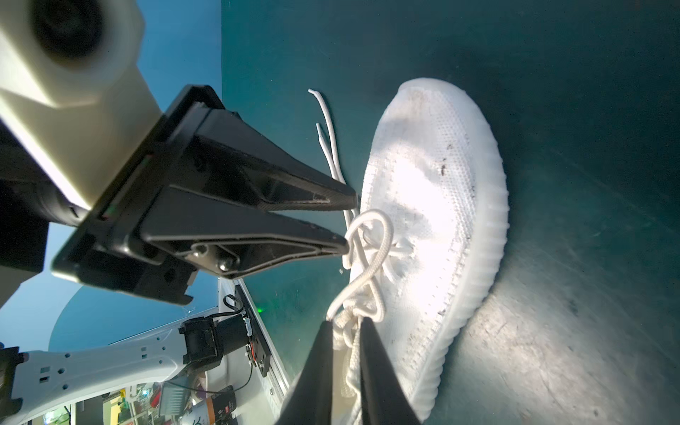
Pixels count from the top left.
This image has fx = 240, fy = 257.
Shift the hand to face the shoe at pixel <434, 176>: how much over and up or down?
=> 0.051 meters to the right / 0.036 meters up.
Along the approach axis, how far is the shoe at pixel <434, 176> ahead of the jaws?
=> 0.060 meters.
